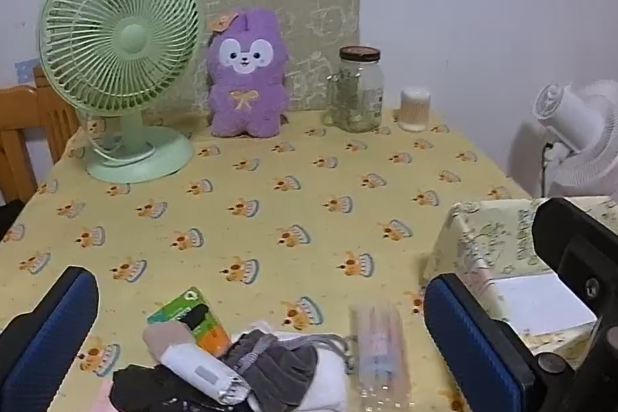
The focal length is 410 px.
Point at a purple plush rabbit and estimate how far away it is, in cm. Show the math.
Pixel: (248, 76)
Edges: (245, 10), (250, 136)
Span in the image = √((250 - 245)² + (136 - 10)²) = 126 px
Real span ≈ 22.5 cm
Distance = focal length · real span / span in the image = 410 · 22.5 / 126 = 73.2 cm
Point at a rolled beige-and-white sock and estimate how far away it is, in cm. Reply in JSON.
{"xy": [198, 366], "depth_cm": 23.4}
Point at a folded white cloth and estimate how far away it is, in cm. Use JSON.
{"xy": [325, 390], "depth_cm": 25.3}
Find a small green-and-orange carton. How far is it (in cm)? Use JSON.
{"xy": [188, 316], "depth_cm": 30.2}
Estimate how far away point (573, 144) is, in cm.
69.5
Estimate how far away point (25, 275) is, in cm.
38.5
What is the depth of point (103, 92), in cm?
46.8
